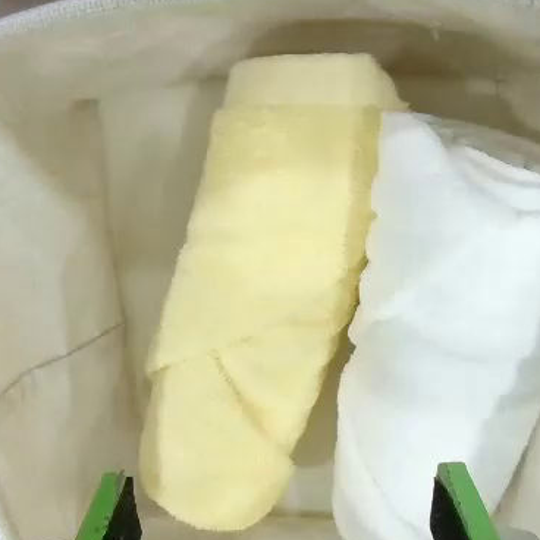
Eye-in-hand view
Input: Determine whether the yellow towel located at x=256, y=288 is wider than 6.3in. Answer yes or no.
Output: no
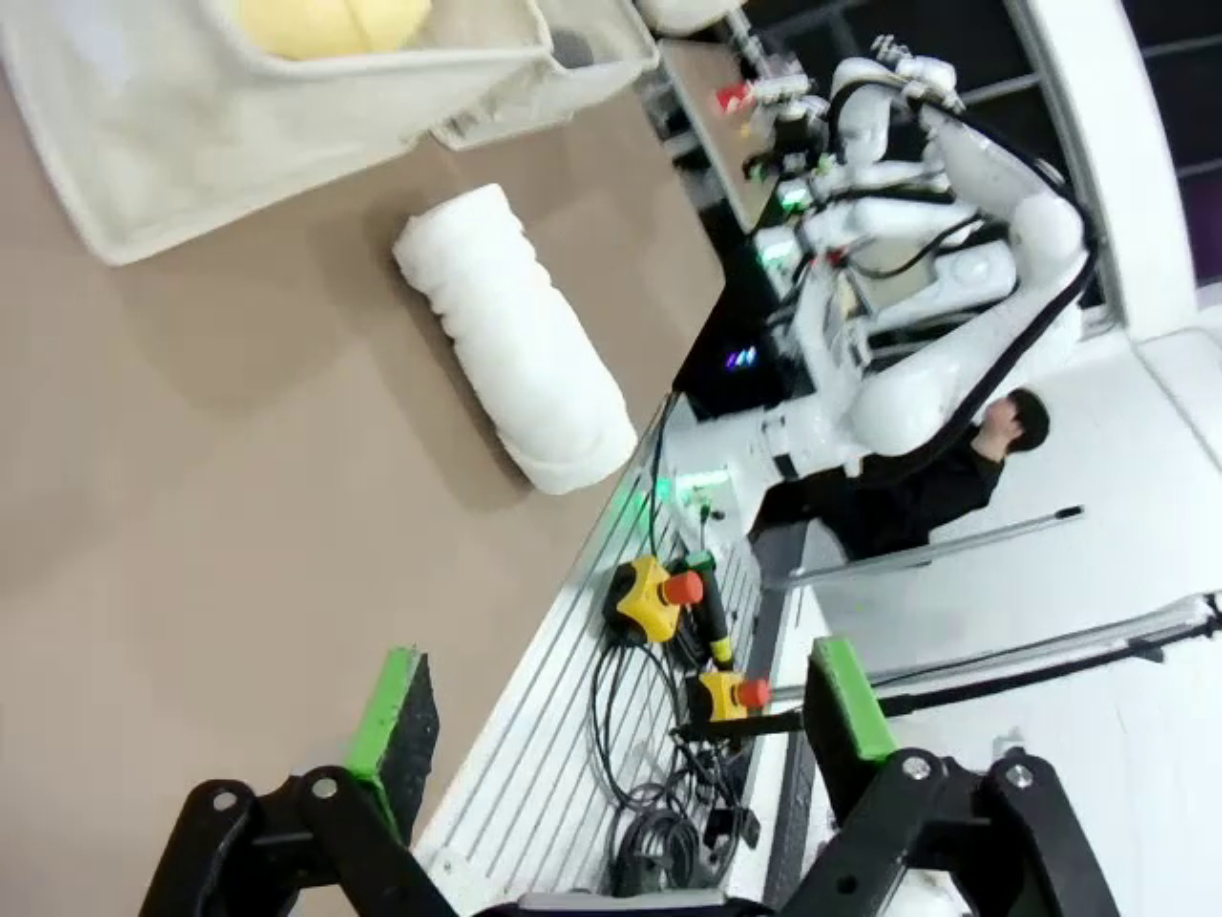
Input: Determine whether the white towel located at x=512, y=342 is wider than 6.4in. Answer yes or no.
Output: no
